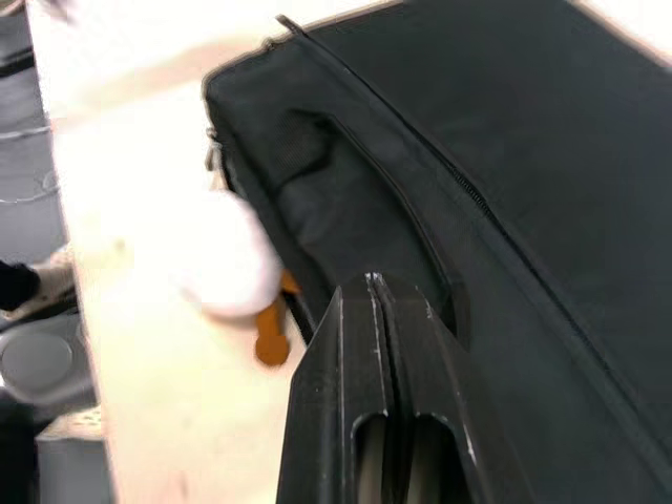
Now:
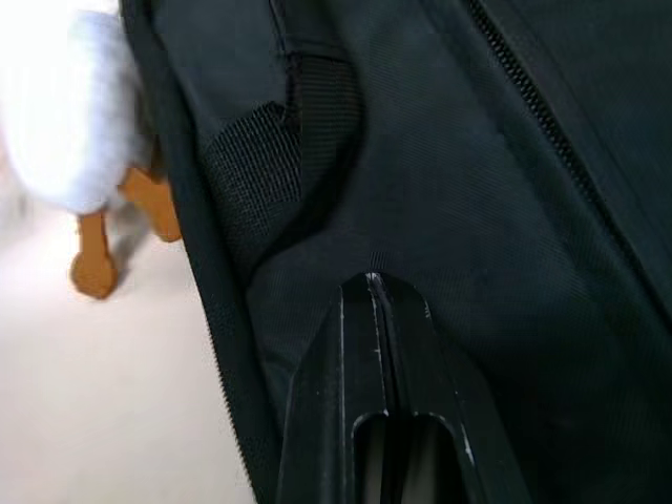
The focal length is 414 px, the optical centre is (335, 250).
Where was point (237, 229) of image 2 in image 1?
[317, 252]
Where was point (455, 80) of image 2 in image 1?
[415, 184]
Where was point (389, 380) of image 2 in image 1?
on the gripper
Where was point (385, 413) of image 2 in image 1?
on the gripper
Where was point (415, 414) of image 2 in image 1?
on the gripper
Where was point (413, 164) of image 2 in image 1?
[399, 220]
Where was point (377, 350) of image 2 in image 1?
on the gripper
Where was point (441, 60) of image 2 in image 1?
[408, 175]
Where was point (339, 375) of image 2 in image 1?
on the gripper
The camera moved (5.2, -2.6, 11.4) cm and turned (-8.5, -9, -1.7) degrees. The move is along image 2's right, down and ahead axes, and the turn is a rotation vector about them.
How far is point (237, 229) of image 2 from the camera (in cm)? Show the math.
In image 1: (317, 252)
Lens distortion: small
Without the rotation = (317, 252) rotated by (8.5, 9, 1.7) degrees = (383, 190)
Shift in x = 383 − 237 = 146 px
Pixels from centre = 383 − 335 = 48 px
Depth = (focal length × move right − pixels from centre × move ahead) / shift = (414 × 5.2 − 48 × 11.4) / 146 = (2152.8 − 547.2) / 146 = 1605.6 / 146 = 11.0 cm
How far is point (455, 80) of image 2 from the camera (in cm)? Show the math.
In image 1: (415, 184)
Lens distortion: small
Without the rotation = (415, 184) rotated by (8.5, 9, 1.7) degrees = (493, 118)
Shift in x = 493 − 455 = 38 px
Pixels from centre = 493 − 335 = 158 px
Depth = (focal length × move right − pixels from centre × move ahead) / shift = (414 × 5.2 − 158 × 11.4) / 38 = (2152.8 − 1801.2) / 38 = 351.6 / 38 = 9.3 cm
